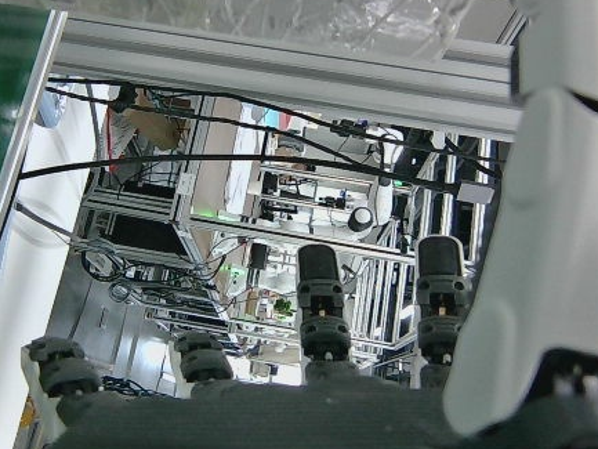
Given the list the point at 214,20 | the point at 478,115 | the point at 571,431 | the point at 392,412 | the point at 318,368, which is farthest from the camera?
the point at 478,115

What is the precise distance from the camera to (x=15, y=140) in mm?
277

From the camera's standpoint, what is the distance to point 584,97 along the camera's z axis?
0.083m

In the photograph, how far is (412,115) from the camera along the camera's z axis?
0.447 m

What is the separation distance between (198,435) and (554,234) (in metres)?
0.056

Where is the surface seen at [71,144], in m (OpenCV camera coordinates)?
(-0.390, -0.137, 1.077)

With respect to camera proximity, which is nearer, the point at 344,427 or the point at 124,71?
the point at 344,427

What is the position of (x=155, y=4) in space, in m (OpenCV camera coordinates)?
(-0.048, -0.073, 0.210)

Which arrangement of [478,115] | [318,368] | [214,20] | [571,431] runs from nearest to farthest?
[571,431], [214,20], [318,368], [478,115]

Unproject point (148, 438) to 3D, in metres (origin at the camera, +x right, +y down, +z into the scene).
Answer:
(-0.021, 0.030, 0.091)

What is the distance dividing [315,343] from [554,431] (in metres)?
0.151

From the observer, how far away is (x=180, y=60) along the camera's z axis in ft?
1.474

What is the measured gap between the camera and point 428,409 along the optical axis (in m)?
0.101

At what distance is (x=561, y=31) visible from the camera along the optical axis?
8.7 centimetres

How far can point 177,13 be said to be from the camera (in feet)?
0.695

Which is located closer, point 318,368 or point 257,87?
point 318,368

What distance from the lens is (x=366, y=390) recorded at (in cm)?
10.6

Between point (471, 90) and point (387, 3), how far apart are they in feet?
0.885

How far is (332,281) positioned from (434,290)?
1.57 inches

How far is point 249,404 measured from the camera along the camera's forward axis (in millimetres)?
102

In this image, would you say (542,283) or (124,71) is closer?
(542,283)
